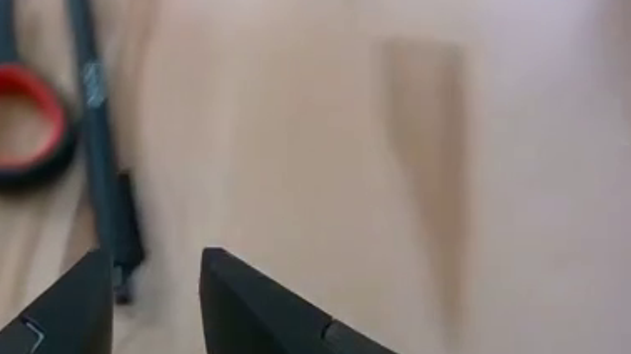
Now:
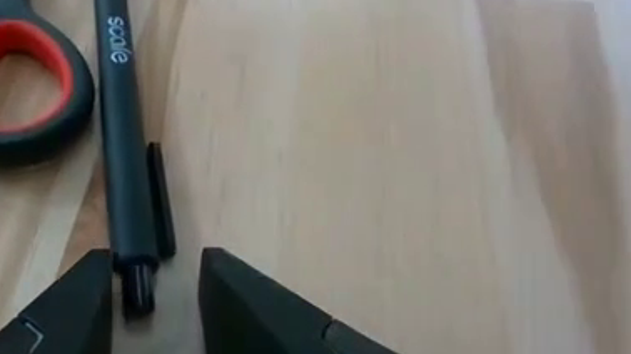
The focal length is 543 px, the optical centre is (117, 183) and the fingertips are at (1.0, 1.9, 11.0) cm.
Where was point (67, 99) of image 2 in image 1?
[56, 136]
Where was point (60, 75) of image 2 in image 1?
[48, 116]
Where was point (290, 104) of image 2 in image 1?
[233, 132]
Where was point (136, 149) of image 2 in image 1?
[113, 173]
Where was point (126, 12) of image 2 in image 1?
[98, 56]
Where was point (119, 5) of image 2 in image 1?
[94, 49]
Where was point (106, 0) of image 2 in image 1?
[82, 45]
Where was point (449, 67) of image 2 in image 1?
[354, 99]
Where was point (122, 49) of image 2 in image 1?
[97, 93]
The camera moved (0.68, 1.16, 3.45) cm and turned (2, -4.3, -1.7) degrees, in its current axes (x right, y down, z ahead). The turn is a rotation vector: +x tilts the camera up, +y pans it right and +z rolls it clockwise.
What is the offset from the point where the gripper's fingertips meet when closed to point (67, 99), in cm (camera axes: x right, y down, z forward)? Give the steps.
Same point in image 1: (56, 136)
Lens distortion: small
With the camera's turn undone = (56, 136) rotated by (-2, 4.3, 1.7) degrees = (98, 154)
Disparity in y = 154 - 99 = 55 px
Pixels from centre = 154 - 183 = -29 px
Depth = (focal length * move down - pixels from centre * move ahead) / disparity = (543 * 1.16 - (-29) * 3.45) / 55 = (629.88 - (-100.05)) / 55 = 729.93 / 55 = 13.3 cm
Right of the camera = (x - centre x) * depth / focal length = (67 - 117) * 13.3 / 543 = -1.2 cm
Down from the camera = (y - centre y) * depth / focal length = (99 - 183) * 13.3 / 543 = -2.1 cm
Offset = (right, down, depth) - fingertips = (-1.2, -2.1, 13.3) - (1.0, 1.9, 11.0) = (-2.2, -4.0, 2.3) cm
Is that point where the fingertips would close? no
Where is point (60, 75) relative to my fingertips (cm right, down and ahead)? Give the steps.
Same point in image 1: (48, 116)
Lens distortion: small
With the camera's turn undone = (48, 116) rotated by (-2, 4.3, 1.7) degrees = (91, 134)
Disparity in y = 134 - 75 = 59 px
Pixels from centre = 134 - 183 = -49 px
Depth = (focal length * move down - pixels from centre * move ahead) / disparity = (543 * 1.16 - (-49) * 3.45) / 59 = (629.88 - (-169.05)) / 59 = 798.93 / 59 = 13.5 cm
Right of the camera = (x - centre x) * depth / focal length = (60 - 117) * 13.5 / 543 = -1.4 cm
Down from the camera = (y - centre y) * depth / focal length = (75 - 183) * 13.5 / 543 = -2.7 cm
Offset = (right, down, depth) - fingertips = (-1.4, -2.7, 13.5) - (1.0, 1.9, 11.0) = (-2.4, -4.6, 2.5) cm
Is that point where the fingertips would close? no
